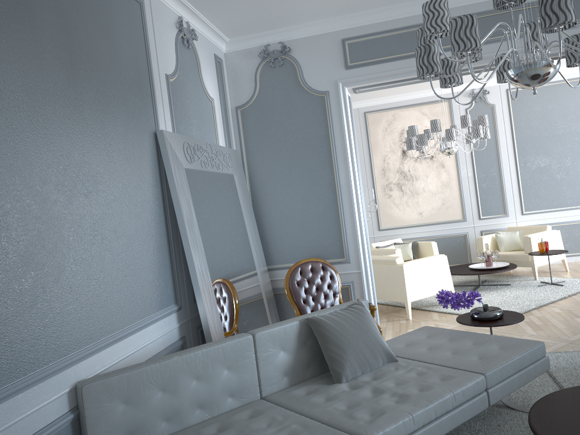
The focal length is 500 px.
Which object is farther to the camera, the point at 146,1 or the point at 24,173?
the point at 146,1

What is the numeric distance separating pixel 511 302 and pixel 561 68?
12.4 ft

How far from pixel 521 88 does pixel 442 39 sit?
1.86 meters

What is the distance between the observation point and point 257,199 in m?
4.33

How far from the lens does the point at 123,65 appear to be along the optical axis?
2.65m

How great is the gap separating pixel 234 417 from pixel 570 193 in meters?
6.59

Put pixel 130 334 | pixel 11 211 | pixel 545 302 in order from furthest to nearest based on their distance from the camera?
pixel 545 302
pixel 130 334
pixel 11 211

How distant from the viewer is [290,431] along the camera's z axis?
2001 mm

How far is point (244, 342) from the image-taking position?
2.37m

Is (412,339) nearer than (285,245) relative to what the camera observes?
Yes

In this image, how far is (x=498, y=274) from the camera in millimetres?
6796

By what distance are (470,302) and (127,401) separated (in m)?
2.17

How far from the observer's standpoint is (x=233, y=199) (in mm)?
3860

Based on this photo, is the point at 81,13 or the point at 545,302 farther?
the point at 545,302

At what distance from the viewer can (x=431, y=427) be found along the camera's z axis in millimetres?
2075

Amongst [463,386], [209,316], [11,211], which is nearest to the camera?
[11,211]

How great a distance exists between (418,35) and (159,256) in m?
1.79

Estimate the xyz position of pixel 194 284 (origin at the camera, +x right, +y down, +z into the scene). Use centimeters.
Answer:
(-54, 43, 287)

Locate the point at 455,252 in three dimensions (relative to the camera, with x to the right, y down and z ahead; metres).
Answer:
(2.46, 0.66, 7.48)

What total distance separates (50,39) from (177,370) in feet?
4.89

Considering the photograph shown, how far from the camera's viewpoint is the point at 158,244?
110 inches

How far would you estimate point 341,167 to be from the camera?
4.17 m

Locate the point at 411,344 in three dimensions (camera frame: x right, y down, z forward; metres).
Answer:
(0.72, 0.80, 2.98)
